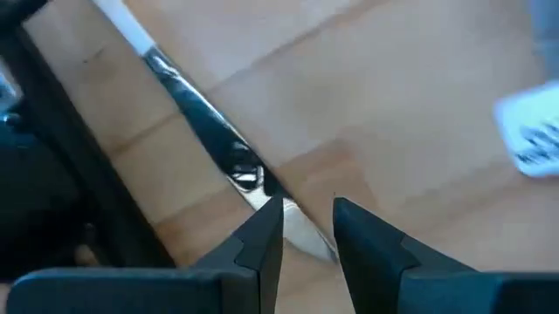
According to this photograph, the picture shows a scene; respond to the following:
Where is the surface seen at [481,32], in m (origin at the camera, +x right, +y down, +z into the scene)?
(0.081, -0.052, 0.113)

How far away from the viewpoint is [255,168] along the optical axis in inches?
5.45

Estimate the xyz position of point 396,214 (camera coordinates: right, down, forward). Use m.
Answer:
(0.055, 0.026, 0.134)

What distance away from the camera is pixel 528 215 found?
12.7cm

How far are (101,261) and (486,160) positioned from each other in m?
0.184

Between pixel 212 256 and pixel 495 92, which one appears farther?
pixel 495 92

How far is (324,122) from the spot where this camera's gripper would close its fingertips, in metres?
0.042

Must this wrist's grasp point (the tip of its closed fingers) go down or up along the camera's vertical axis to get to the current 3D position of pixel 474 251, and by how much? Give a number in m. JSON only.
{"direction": "down", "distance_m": 0.025}

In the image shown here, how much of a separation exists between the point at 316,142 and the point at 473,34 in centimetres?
7.8

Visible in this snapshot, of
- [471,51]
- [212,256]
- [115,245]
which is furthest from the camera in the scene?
[115,245]

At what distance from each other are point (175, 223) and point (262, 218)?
87 millimetres

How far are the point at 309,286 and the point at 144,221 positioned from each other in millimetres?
95

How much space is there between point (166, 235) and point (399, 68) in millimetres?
143

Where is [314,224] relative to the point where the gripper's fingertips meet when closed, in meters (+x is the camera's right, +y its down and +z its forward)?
(0.006, 0.013, 0.031)

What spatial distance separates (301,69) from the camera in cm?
12.6

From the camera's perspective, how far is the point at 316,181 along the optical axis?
0.136 meters

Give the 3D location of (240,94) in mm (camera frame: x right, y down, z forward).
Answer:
(-19, -30, 132)

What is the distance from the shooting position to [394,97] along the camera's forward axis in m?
0.123

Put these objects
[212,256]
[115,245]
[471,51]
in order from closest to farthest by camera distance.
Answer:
[212,256] → [471,51] → [115,245]

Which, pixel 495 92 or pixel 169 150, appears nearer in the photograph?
pixel 495 92

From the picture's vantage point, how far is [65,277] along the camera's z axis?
34mm

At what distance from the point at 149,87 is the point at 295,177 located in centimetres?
8.3

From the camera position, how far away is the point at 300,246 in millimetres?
145

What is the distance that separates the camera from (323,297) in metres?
0.149

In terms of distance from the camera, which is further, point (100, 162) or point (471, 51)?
point (100, 162)

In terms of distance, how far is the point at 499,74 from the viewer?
11.6 cm

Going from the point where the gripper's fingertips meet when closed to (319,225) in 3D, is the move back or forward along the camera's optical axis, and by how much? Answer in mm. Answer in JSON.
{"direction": "forward", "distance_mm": 31}
